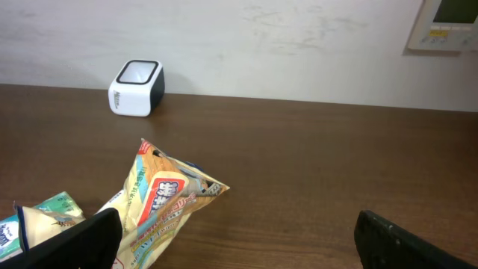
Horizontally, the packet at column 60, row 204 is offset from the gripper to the left.
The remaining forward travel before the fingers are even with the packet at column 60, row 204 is 13.9 centimeters.
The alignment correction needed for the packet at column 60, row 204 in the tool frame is 19.9 centimeters to the left and 11.3 centimeters down.
